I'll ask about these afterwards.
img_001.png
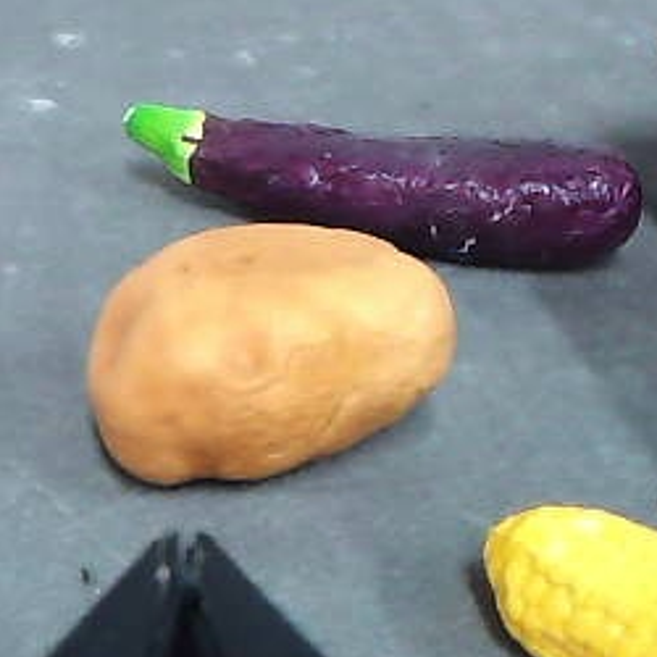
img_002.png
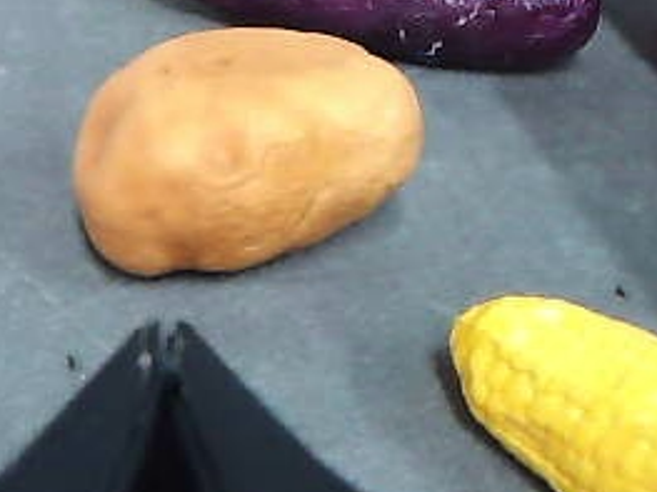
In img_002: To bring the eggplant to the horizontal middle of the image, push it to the left.
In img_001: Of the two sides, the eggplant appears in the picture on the right.
